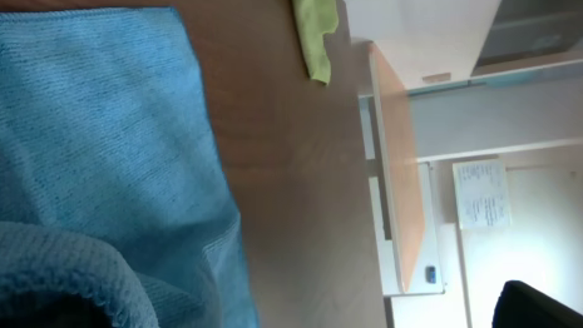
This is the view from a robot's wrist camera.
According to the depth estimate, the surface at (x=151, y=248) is 235 mm from the camera.
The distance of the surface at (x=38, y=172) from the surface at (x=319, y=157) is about 451 mm.
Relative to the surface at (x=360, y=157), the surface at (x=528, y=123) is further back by 2286 mm.
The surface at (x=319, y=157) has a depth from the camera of 601 mm.
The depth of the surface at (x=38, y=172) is 176 mm.
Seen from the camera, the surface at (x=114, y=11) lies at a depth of 224 mm.
